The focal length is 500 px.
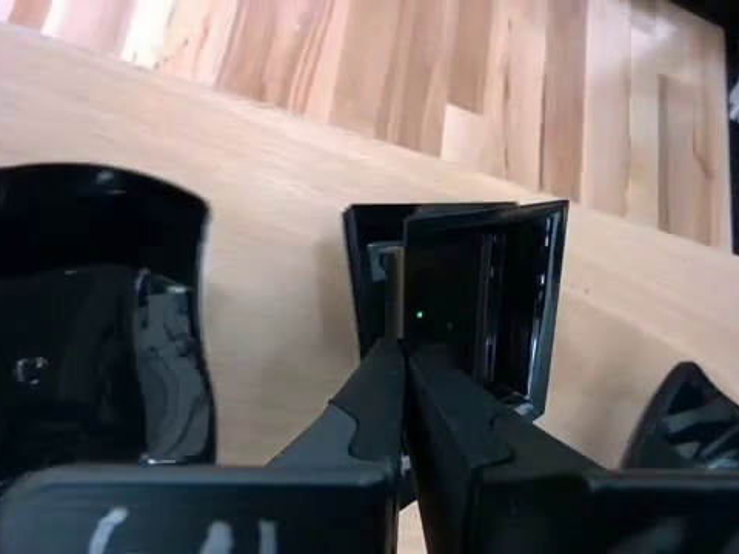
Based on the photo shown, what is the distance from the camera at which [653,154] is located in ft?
1.52

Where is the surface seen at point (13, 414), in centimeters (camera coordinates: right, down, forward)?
(-9.1, 3.5, 12.4)

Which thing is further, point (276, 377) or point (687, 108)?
point (687, 108)

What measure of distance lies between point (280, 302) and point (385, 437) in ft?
0.35

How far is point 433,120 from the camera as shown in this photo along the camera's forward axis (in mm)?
381

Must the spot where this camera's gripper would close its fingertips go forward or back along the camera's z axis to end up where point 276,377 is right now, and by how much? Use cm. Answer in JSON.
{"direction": "forward", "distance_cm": 5.0}

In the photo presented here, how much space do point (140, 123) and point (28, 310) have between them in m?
0.07

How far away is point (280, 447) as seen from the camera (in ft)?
0.51

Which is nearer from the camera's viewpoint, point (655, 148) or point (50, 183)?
point (50, 183)

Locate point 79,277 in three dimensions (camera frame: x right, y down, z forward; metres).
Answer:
(-0.079, 0.000, 0.134)

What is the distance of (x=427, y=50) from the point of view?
39.1 centimetres

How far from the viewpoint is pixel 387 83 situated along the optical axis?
37.2 cm

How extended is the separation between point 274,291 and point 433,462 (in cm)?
10.0

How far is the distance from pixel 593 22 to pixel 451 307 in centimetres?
46.8

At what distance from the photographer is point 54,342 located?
130 millimetres

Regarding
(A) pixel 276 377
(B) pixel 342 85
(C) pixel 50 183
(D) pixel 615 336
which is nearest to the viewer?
(C) pixel 50 183

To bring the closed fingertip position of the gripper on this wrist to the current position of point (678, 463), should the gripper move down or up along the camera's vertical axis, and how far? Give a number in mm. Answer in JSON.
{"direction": "down", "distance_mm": 54}

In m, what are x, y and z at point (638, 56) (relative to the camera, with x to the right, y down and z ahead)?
(0.261, -0.214, 0.485)

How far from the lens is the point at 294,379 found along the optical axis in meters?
0.16

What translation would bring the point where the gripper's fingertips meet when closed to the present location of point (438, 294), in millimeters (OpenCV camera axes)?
(7, -16, 10)

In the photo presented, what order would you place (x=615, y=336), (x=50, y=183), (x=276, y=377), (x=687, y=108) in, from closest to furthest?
(x=50, y=183) → (x=276, y=377) → (x=615, y=336) → (x=687, y=108)

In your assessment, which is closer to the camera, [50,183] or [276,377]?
[50,183]

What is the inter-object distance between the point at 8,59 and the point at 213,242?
8.2 cm

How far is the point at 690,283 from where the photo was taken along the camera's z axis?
243 mm

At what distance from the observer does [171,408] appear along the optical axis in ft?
0.43

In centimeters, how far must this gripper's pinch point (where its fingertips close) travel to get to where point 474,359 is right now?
2.3

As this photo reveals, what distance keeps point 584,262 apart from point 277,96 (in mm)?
228
